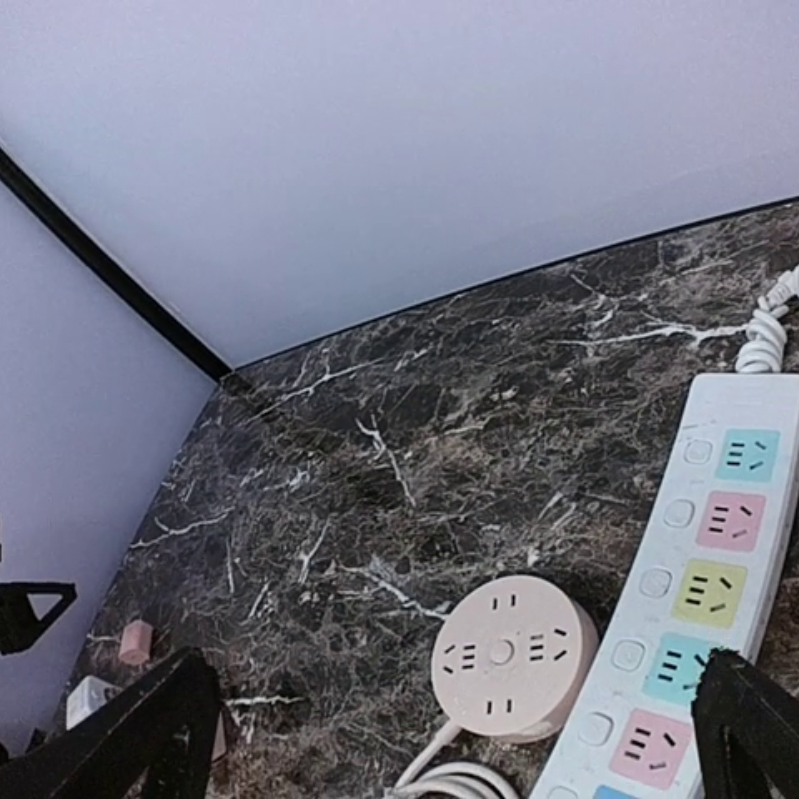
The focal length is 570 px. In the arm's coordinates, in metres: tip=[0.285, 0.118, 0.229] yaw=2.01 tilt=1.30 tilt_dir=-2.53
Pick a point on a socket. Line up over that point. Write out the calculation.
Socket: at (711, 590)
Going straight down, the gripper lands at: (703, 779)
Error right in the picture ≈ 0.028 m
Error up in the picture ≈ 0.090 m
Picture right, in the arm's axes = (cos(yaw), sin(yaw)) = (cos(2.01), sin(2.01)) = (-0.425, 0.905)
Picture up, in the arm's axes = (-sin(yaw), cos(yaw)) = (-0.905, -0.425)
Move = error right · picture right + error up · picture up = 0.028 · (-0.425, 0.905) + 0.090 · (-0.905, -0.425) = (-0.093, -0.013) m
New position = tip + move = (0.285, 0.118) + (-0.093, -0.013) = (0.192, 0.105) m
Distance to move = √((-0.093)² + (-0.013)²) = 0.094 m
Lined up to begin with (within 0.02 m)? 0.094 ≥ 0.02, so no
